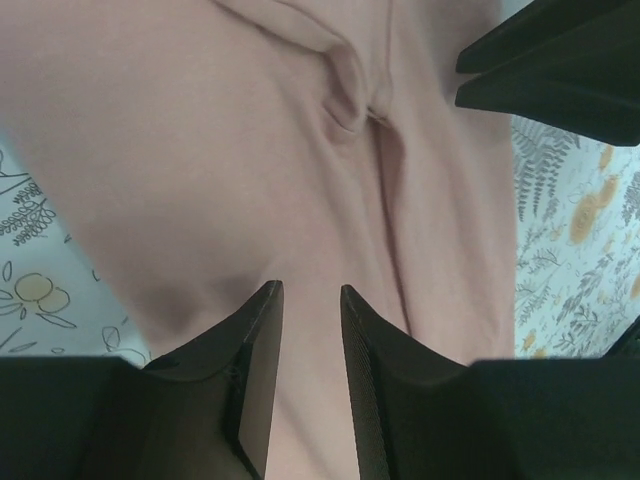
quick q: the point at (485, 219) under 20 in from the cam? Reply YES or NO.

YES

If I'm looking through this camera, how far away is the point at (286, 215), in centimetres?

17.5 cm

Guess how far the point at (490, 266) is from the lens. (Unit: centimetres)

25.2 cm

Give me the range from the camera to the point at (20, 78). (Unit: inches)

4.5 in

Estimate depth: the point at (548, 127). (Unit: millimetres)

273 mm

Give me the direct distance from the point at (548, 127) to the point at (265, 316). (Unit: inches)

10.4 in

